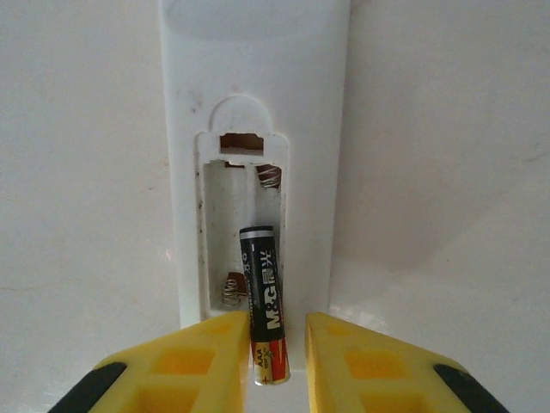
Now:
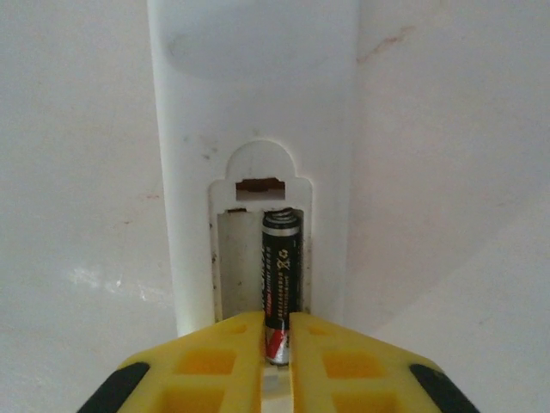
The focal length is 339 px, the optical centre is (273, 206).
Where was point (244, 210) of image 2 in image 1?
[227, 162]
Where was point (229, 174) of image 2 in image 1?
[212, 127]
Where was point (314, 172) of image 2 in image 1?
[290, 128]
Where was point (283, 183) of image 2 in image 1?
[261, 139]
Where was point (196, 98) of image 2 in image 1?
[185, 55]
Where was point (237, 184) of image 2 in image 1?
[221, 137]
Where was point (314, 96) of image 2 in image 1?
[290, 51]
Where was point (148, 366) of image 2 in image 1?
on the gripper
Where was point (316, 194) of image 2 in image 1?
[292, 151]
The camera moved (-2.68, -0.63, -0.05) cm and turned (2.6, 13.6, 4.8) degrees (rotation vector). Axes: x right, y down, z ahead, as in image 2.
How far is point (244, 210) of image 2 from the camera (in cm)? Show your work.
In image 1: (227, 162)
Lens distortion: small
With the camera's turn undone = (227, 162) rotated by (-2.6, -13.6, -4.8) degrees = (138, 183)
Parallax in x = 138 - 244 = -106 px
Pixels from centre = 138 - 273 = -135 px
Depth = (focal length * move right - pixels from centre * move ahead) / parallax = (339 * (-2.68) - (-135) * (-0.05)) / (-106) = (-908.52 - 6.75) / (-106) = -915.27 / (-106) = 8.6 cm
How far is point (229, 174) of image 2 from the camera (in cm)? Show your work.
In image 1: (212, 127)
Lens distortion: small
With the camera's turn undone = (212, 127) rotated by (-2.6, -13.6, -4.8) degrees = (118, 147)
Parallax in x = 118 - 229 = -111 px
Pixels from centre = 118 - 273 = -155 px
Depth = (focal length * move right - pixels from centre * move ahead) / parallax = (339 * (-2.68) - (-155) * (-0.05)) / (-111) = (-908.52 - 7.75) / (-111) = -916.27 / (-111) = 8.3 cm
